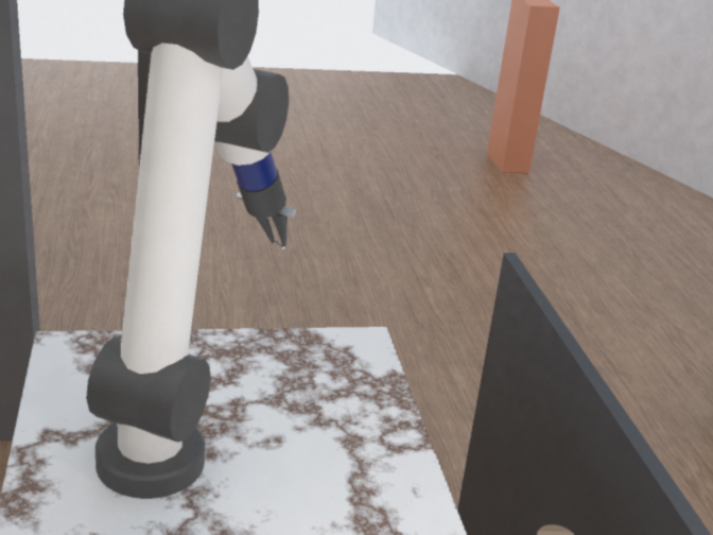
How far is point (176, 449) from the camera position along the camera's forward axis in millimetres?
1195

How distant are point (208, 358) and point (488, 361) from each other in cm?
48.3

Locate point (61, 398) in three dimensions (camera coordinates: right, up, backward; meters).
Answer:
(-0.407, -0.180, -1.333)

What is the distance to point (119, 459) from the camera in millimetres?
1179

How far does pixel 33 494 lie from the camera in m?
1.161

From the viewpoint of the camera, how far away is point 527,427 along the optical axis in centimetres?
146.8

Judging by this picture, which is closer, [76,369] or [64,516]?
[64,516]

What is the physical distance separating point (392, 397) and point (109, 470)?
0.429 m

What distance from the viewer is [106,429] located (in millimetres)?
1227

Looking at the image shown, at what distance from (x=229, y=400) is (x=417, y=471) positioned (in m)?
0.287

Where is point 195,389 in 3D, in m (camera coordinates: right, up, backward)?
(-0.193, -0.146, -1.165)

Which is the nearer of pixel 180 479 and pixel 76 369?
pixel 180 479

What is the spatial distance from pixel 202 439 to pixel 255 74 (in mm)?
464

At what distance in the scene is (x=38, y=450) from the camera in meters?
1.232

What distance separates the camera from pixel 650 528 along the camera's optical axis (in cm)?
110.0

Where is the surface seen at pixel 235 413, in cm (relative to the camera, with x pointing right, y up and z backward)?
(-16.8, -20.1, -134.0)

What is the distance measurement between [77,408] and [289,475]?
313 mm

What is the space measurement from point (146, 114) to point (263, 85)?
200mm

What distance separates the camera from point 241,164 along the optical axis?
1304 millimetres

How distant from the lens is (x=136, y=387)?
3.685ft
